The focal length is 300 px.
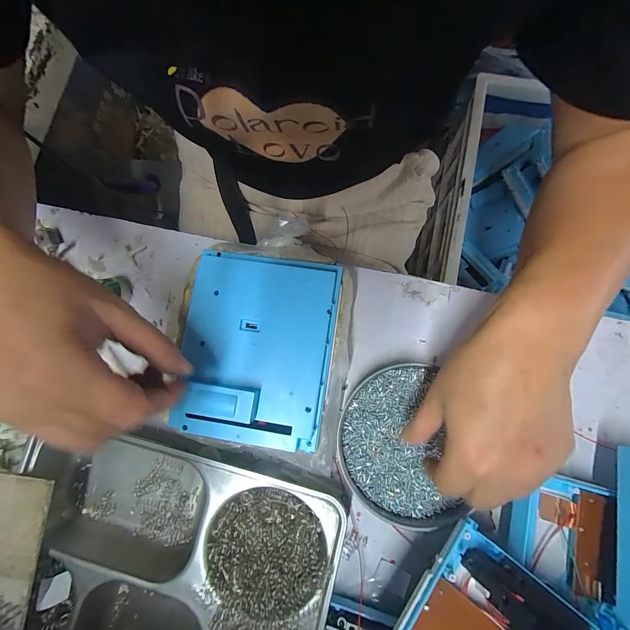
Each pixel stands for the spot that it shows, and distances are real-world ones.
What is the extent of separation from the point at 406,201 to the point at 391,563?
39.6 cm

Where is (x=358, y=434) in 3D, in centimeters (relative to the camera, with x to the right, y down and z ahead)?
(4.1, 11.2, 27.8)

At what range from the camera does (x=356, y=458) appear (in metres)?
0.27

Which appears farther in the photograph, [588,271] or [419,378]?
[419,378]

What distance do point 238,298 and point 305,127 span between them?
5.41 inches

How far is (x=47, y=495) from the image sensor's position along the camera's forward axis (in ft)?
0.79

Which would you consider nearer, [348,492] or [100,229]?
[348,492]

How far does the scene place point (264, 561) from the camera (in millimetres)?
231

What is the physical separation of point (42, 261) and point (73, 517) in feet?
0.87

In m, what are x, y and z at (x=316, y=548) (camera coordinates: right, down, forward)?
(0.001, 0.191, 0.241)

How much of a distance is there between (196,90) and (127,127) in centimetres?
89.0

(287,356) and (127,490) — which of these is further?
(127,490)

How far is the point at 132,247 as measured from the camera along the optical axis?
33.0cm

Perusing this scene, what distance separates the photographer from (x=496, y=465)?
0.567ft

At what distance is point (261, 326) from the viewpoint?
0.820ft

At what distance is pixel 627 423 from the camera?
0.896 ft

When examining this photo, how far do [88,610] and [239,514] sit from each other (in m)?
0.15

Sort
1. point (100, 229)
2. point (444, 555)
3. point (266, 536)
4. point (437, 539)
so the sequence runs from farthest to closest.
point (100, 229) > point (437, 539) > point (266, 536) > point (444, 555)

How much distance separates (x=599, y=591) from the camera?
0.22m

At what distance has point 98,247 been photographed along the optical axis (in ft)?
1.10

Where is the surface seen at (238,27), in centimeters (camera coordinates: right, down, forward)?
(-4.5, -16.8, 17.6)

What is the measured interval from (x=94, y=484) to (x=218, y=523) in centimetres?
13.8

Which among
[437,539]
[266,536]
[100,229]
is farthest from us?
[100,229]
